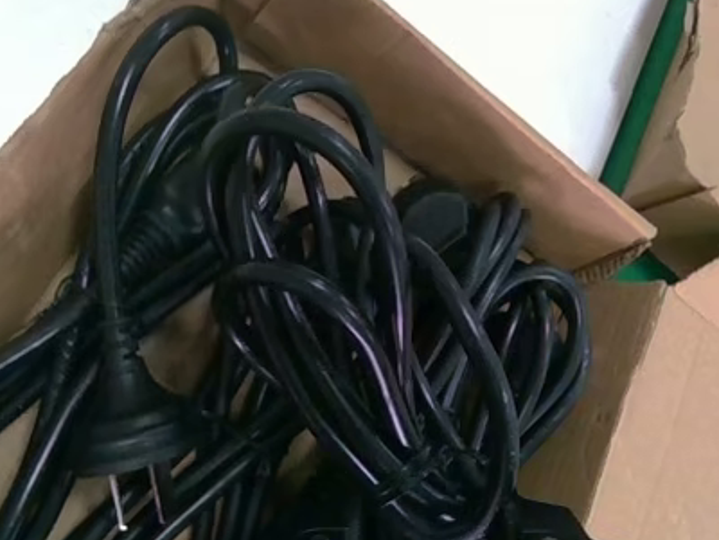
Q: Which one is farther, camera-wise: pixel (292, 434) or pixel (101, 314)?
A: Pixel (292, 434).
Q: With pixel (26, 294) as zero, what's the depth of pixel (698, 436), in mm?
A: 55 millimetres.
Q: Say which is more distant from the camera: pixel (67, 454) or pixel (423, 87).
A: Pixel (423, 87).
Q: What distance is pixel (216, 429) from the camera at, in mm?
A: 224 millimetres.
